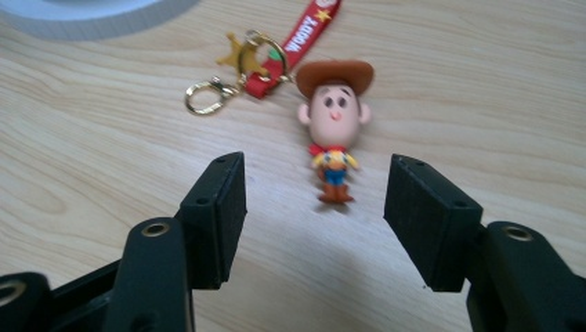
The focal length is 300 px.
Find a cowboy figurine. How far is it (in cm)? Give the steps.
Position in the image: (332, 80)
Edges: (334, 61), (334, 202)
Span in pixels = 202 - 61 = 141 px
Physical span: about 6.6 cm
Distance from the camera = focal length * physical span / span in pixels = 300 * 6.6 / 141 = 14.0 cm
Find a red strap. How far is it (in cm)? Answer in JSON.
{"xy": [318, 15], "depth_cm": 20.5}
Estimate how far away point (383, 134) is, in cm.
16.4
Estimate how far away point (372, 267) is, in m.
0.127
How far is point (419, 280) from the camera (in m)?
0.124
